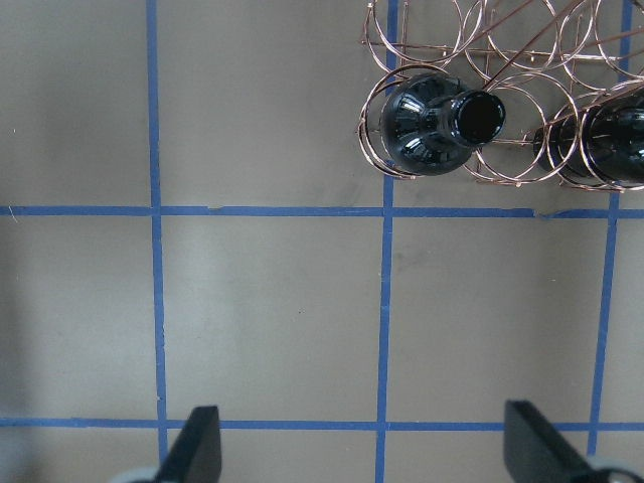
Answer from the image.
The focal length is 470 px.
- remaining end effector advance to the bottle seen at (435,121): 135 millimetres.
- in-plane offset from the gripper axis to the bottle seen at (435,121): Right by 55 millimetres, up by 120 millimetres.
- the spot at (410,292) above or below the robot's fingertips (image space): Above.
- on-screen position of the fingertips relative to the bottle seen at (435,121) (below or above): Below.
